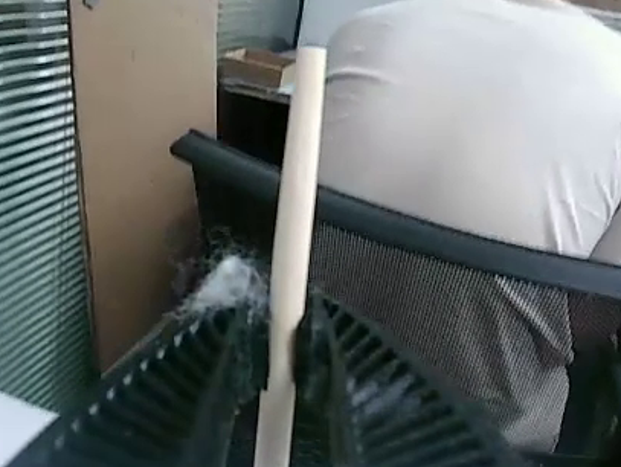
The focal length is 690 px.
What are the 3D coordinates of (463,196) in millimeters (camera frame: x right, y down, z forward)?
(150, -37, 675)

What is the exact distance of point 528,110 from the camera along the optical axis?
2.197 ft

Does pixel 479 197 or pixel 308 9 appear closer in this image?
pixel 479 197

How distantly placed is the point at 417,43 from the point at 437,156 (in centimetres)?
13.0

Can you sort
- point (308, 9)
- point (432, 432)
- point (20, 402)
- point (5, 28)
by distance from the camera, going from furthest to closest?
point (308, 9) > point (5, 28) > point (20, 402) > point (432, 432)

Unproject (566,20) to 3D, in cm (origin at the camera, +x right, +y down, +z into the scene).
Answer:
(26.7, -22.2, 70.9)

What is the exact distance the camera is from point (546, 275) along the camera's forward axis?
482 mm

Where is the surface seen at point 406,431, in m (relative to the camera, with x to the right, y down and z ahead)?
(0.013, 0.026, 0.094)

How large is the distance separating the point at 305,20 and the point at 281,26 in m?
0.244

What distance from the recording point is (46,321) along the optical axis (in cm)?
133.3

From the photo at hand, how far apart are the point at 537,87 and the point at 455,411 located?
2.078 ft

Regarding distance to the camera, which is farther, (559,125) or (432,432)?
(559,125)

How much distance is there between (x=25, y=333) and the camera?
1290mm

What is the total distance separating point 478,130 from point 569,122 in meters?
0.086

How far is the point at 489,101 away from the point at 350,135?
0.474 ft

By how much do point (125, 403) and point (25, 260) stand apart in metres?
1.235

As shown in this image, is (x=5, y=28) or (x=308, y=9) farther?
(x=308, y=9)

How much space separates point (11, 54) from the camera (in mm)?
1086

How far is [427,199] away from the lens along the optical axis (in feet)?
2.247

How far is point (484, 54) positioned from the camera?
2.279ft

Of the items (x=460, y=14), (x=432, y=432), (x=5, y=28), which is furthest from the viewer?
(x=5, y=28)

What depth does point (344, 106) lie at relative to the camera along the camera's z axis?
73.2 cm

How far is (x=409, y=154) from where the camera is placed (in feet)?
2.260
